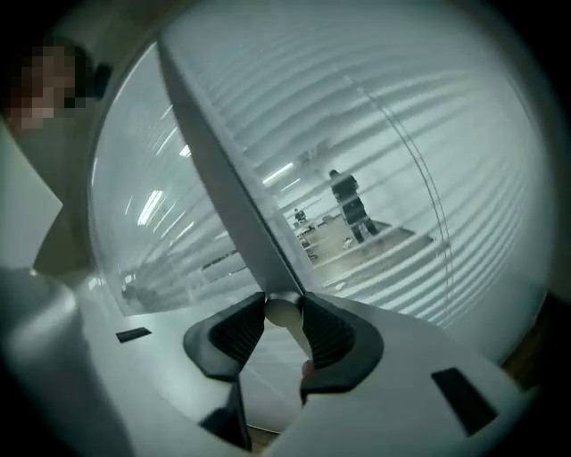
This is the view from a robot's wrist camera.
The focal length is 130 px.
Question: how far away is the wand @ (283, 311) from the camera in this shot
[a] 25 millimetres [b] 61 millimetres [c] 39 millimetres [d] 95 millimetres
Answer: d

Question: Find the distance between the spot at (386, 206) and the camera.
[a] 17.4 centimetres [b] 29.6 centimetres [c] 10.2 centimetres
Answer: c

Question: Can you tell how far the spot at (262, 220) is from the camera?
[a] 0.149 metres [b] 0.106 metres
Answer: b

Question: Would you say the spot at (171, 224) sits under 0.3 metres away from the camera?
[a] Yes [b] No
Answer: a

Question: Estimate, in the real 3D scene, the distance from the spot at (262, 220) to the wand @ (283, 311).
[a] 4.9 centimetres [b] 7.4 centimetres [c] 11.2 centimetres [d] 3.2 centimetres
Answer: b

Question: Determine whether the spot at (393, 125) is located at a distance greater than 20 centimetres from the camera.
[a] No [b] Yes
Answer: a

